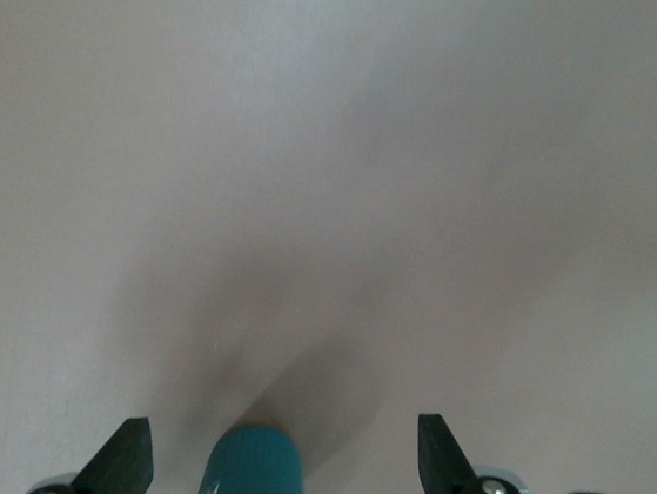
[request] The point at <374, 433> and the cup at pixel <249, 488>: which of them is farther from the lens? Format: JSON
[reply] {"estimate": "point at <374, 433>"}
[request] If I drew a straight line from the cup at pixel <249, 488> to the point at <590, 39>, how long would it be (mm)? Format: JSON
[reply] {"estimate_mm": 389}
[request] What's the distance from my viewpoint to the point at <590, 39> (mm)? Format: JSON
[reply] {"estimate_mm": 339}
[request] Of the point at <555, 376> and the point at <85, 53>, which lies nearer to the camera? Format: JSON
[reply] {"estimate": "point at <85, 53>"}
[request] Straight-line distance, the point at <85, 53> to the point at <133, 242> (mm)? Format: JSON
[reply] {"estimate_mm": 132}
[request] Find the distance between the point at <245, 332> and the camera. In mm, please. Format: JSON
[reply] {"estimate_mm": 345}
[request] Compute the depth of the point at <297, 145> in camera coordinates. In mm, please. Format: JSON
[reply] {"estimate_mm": 329}
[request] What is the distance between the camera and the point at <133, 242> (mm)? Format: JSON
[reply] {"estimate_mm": 327}
